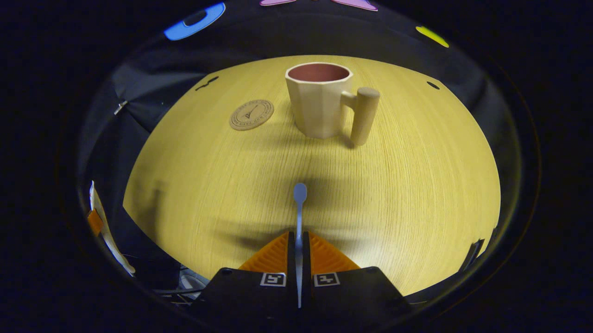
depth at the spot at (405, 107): 218 mm
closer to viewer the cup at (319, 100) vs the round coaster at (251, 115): the cup
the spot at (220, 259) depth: 154 mm
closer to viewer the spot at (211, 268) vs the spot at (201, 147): the spot at (211, 268)
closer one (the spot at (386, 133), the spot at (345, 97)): the spot at (345, 97)
